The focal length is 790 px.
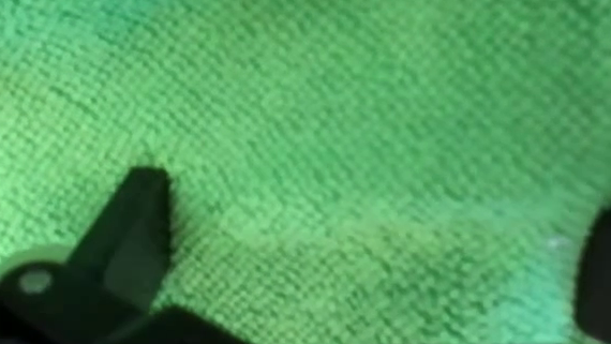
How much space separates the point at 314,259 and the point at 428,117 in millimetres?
35

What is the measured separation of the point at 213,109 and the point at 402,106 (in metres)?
0.034

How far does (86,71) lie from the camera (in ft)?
0.467

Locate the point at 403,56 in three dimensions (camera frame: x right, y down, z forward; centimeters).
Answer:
(1.6, -2.0, 13.4)

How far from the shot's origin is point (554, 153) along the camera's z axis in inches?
5.32

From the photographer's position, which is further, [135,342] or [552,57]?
[552,57]

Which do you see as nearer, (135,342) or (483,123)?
(135,342)

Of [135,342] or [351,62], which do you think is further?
[351,62]

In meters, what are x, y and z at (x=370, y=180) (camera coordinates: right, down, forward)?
(0.011, 0.001, 0.142)

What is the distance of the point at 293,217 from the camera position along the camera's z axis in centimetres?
14.8

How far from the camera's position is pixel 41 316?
0.339ft

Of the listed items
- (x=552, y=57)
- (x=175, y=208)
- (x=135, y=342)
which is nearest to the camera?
(x=135, y=342)

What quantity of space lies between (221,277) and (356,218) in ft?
0.096

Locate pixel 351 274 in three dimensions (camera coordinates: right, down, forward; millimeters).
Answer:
(8, 19, 150)

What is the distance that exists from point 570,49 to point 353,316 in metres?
0.062

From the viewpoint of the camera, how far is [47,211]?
154 mm

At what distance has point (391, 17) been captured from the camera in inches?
5.21

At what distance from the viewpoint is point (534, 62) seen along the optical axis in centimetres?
13.0

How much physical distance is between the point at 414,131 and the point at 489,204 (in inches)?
0.72

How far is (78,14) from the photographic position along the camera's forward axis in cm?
13.6

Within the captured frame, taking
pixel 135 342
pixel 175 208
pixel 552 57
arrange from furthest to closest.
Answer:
pixel 175 208 → pixel 552 57 → pixel 135 342

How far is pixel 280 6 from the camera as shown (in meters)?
0.135

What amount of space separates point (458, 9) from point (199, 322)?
0.223 feet
